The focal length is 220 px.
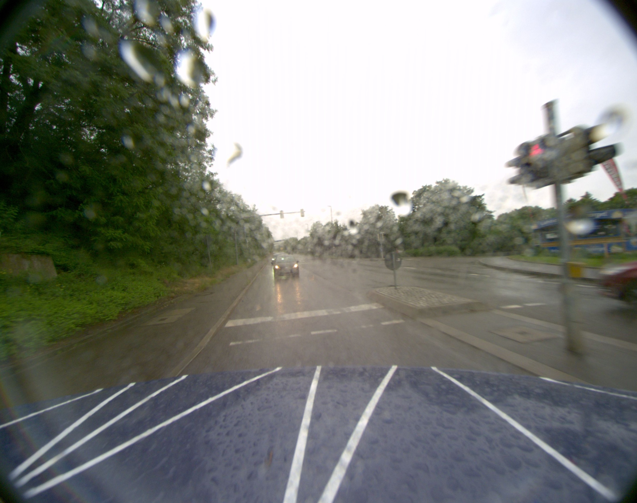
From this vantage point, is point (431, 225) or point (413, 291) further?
point (431, 225)

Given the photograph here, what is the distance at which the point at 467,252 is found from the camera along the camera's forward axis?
40029mm

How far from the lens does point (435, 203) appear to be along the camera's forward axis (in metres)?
36.8

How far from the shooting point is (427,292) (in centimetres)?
799

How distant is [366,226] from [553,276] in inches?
1443

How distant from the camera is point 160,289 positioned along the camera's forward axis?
8408mm

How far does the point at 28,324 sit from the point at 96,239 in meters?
6.60

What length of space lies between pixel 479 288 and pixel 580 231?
45.0 ft

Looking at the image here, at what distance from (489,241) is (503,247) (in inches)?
98.7

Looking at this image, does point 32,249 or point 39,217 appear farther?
point 39,217

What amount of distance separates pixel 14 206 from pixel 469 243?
43.1 meters

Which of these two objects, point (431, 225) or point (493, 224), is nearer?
point (431, 225)

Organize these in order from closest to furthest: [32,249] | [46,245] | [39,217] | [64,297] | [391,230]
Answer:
[64,297] → [32,249] → [46,245] → [39,217] → [391,230]

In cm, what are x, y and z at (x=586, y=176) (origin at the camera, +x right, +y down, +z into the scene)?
(306, -88, 256)

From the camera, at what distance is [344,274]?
49.8 ft

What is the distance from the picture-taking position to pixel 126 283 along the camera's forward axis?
7948mm

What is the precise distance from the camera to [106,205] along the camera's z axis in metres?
9.63

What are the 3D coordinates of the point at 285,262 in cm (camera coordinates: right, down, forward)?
(-268, 66, 1739)

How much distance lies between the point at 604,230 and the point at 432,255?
20527mm

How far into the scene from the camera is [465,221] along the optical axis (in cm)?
3580

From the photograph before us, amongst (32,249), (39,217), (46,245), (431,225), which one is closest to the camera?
(32,249)

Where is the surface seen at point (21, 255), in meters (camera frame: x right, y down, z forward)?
(-8.09, 0.04, 6.07)

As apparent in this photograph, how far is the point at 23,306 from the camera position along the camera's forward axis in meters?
4.69
